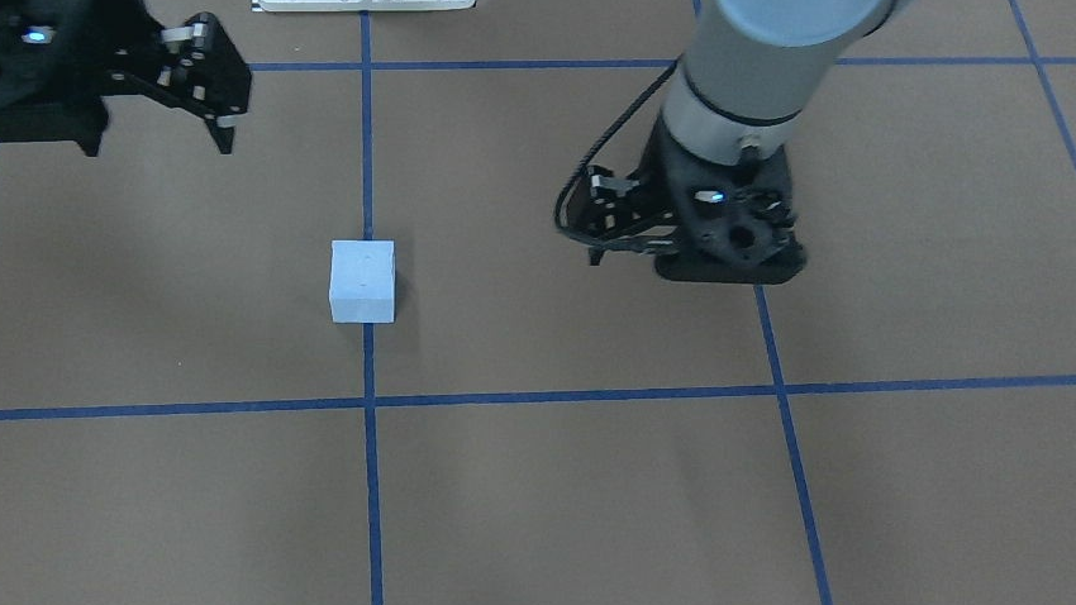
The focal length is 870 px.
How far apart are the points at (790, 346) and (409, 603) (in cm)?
45.5
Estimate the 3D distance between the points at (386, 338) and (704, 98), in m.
0.447
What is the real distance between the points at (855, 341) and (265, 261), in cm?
60.4
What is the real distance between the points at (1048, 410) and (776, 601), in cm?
35.4
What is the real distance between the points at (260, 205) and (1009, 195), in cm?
82.2
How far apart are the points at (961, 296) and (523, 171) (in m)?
0.476
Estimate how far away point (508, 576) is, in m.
0.775
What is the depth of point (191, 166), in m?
0.931
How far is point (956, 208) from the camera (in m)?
0.961
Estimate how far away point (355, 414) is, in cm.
82.5
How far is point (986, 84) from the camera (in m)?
1.028
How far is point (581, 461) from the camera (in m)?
0.819
